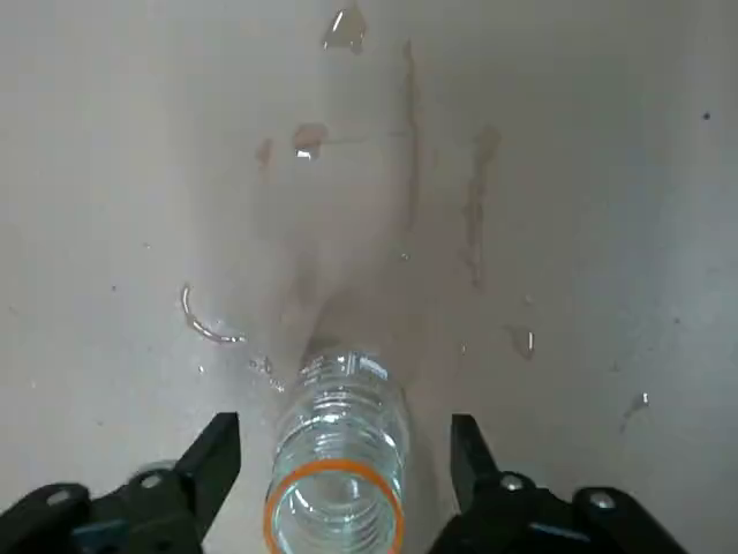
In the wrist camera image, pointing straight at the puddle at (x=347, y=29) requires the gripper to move up.
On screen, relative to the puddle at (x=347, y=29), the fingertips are lower.
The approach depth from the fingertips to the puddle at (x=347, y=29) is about 7.0 cm.
